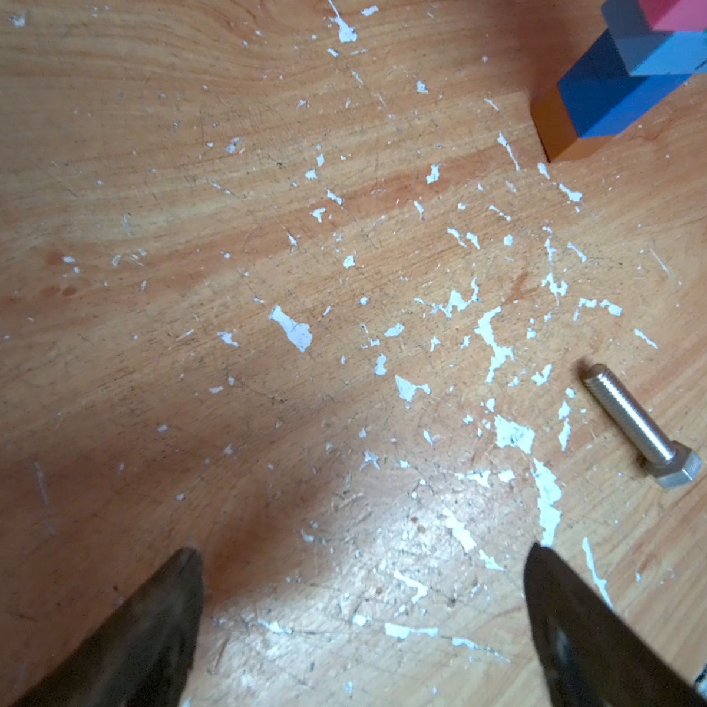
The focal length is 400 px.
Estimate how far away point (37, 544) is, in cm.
11.9
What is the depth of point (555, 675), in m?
0.081
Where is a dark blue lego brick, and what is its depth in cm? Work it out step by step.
Pixel: (609, 99)
Endpoints: (589, 49), (642, 115)
Size in pixels = √((642 − 589)² + (115 − 49)²) = 85 px
Real size ≈ 4.1 cm
Distance = focal length × real size / size in pixels = 400 × 4.1 / 85 = 19.3 cm
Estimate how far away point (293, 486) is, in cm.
14.7
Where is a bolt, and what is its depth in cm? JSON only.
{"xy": [672, 465], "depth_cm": 19.5}
